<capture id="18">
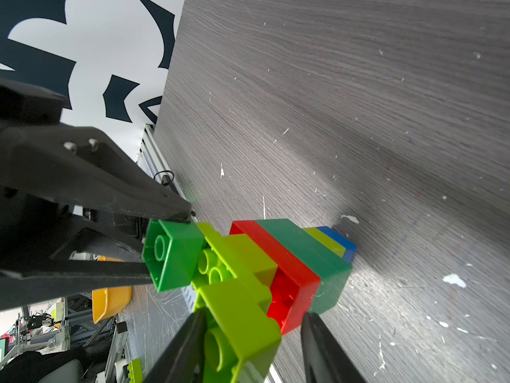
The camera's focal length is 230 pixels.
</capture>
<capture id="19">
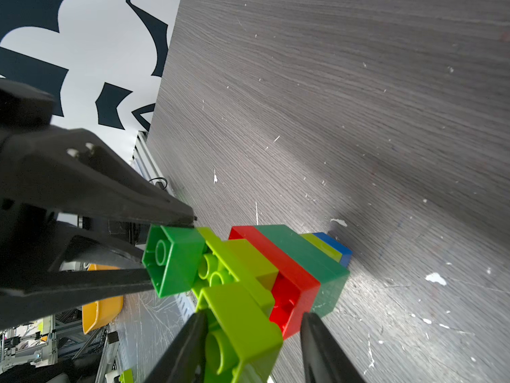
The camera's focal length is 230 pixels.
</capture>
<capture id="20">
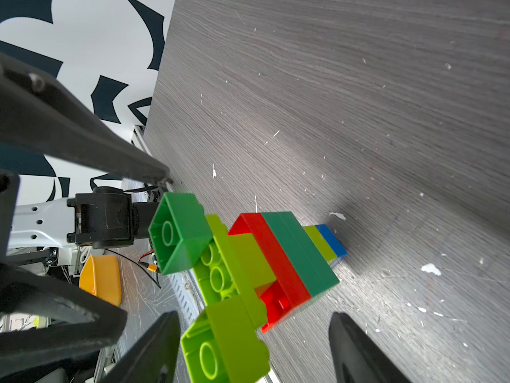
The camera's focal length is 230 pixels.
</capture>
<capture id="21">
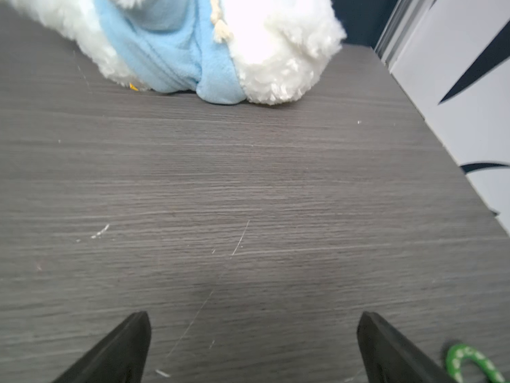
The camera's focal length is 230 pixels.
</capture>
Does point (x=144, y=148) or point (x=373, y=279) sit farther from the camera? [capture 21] point (x=144, y=148)
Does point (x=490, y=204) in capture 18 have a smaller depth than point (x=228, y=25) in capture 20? yes
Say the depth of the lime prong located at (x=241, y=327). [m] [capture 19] 0.082
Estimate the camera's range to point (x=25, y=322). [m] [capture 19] 0.103
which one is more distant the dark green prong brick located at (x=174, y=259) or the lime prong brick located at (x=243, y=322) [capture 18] dark green prong brick
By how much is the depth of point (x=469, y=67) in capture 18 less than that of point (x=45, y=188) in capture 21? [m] 0.022
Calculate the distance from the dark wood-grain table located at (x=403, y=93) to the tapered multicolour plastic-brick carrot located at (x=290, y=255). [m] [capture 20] 0.145
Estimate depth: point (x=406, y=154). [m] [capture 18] 0.165
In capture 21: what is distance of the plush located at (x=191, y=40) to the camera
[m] 0.184
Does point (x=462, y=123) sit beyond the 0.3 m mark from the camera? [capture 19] no
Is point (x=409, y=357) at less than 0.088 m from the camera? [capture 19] no
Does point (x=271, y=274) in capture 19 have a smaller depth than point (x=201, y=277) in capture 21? yes
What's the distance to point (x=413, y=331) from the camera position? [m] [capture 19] 0.159
